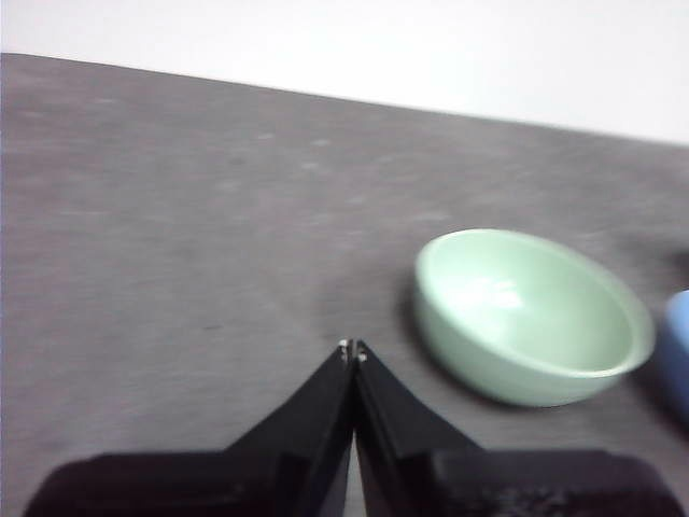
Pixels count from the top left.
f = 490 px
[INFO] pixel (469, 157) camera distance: 25 inches
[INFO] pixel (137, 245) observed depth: 14 inches
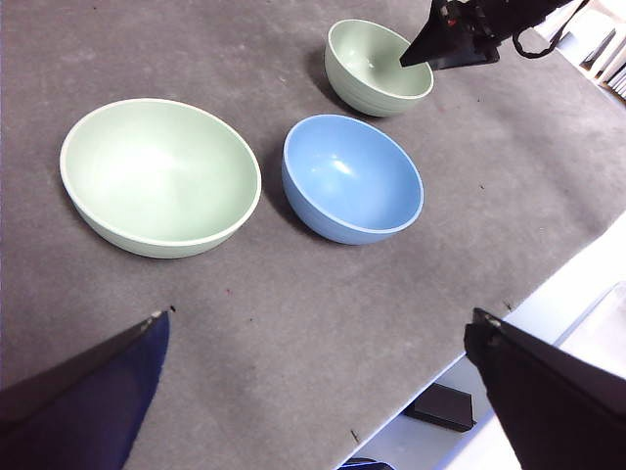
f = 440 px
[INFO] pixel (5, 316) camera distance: 11 inches
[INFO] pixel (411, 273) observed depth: 17 inches
